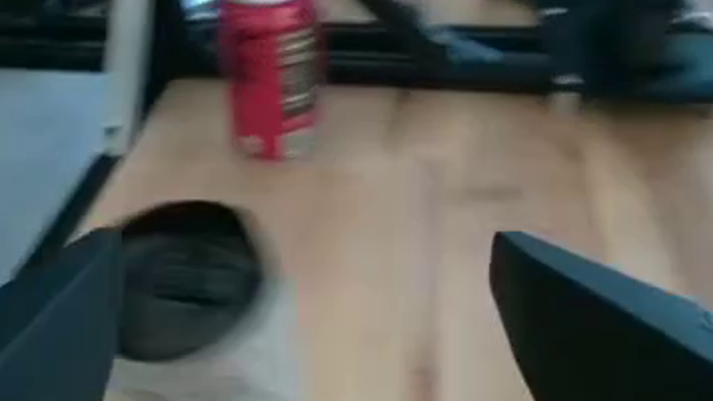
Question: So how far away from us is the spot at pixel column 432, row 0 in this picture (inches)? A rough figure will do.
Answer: 25 inches

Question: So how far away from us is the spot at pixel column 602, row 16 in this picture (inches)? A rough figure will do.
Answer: 19 inches

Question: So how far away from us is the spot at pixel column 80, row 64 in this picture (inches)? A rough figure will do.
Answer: 22 inches

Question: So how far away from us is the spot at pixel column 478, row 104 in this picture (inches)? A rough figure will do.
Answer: 20 inches

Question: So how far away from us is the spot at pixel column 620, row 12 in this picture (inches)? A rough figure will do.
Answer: 19 inches

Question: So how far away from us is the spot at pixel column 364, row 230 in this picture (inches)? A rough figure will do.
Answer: 16 inches

